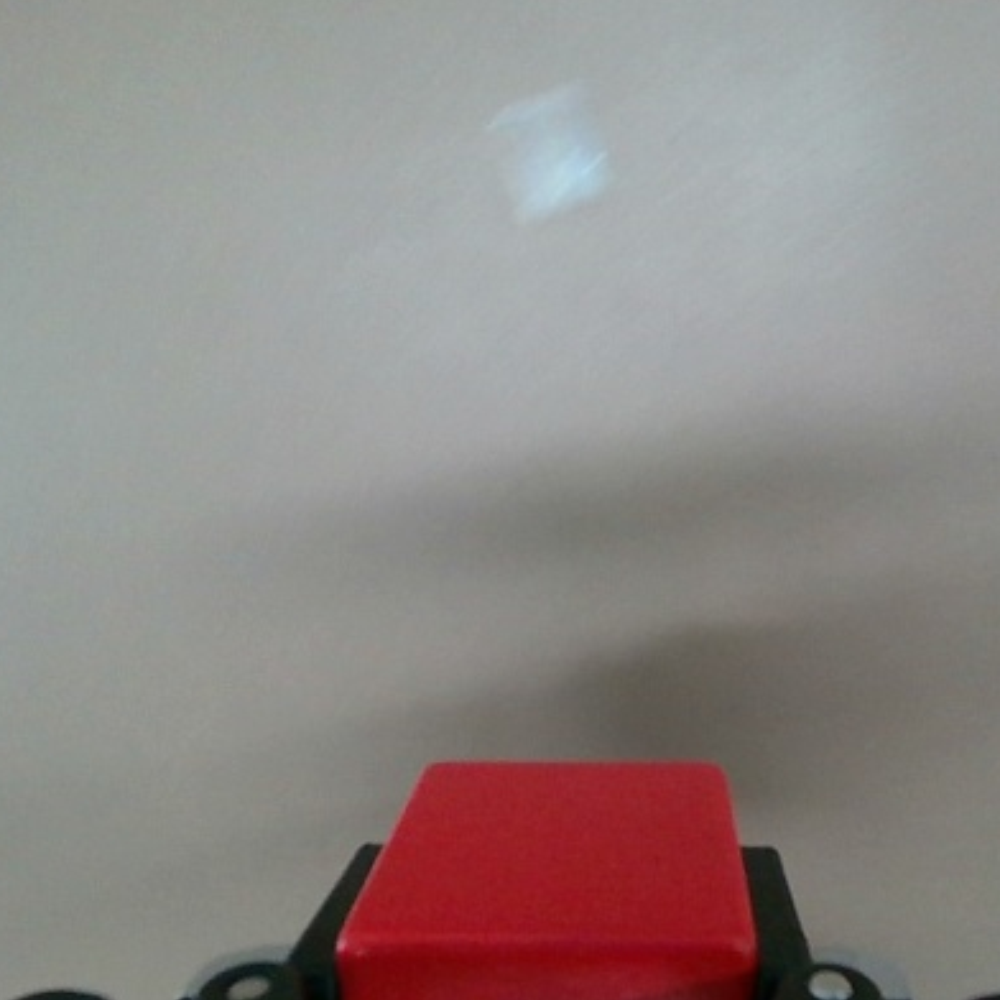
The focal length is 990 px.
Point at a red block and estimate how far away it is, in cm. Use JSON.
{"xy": [549, 940], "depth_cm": 11.3}
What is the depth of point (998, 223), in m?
0.273
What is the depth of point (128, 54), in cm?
27.1
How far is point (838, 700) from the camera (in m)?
0.299
